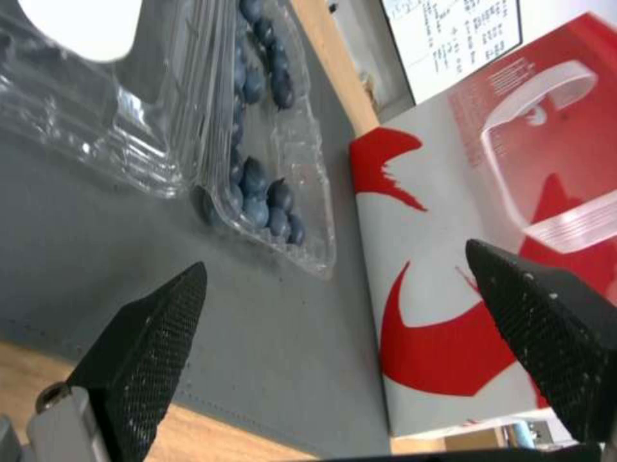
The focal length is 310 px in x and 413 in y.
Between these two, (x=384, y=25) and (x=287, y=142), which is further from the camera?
(x=384, y=25)

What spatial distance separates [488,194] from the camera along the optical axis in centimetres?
30.8

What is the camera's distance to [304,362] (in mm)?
213

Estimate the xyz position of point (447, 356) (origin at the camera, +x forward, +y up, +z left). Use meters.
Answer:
(0.298, -0.089, -0.133)

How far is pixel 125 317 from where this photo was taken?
0.087 meters

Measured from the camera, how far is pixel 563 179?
273mm

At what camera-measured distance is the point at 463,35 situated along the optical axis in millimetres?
2497

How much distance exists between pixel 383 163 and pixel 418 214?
7.8 centimetres

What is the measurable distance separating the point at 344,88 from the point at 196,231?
0.467 metres

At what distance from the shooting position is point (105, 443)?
0.222 feet

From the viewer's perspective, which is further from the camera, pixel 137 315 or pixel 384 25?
pixel 384 25

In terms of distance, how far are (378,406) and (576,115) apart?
0.273 meters

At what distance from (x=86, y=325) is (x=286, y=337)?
4.70 inches

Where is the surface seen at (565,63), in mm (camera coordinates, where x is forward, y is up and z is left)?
(281, 117, -234)

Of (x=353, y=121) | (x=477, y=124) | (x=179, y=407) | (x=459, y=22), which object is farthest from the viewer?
(x=459, y=22)

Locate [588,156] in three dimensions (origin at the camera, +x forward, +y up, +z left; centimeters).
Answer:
(26.7, 5.0, -24.2)

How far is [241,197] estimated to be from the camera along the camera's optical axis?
17.0 cm

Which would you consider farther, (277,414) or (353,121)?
(353,121)

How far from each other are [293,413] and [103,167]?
0.140m

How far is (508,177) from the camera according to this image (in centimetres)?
30.0

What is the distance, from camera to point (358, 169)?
0.425 meters

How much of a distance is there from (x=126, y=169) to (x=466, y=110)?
35.8cm

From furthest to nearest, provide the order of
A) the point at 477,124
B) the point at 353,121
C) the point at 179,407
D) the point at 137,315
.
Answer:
the point at 353,121 → the point at 477,124 → the point at 179,407 → the point at 137,315
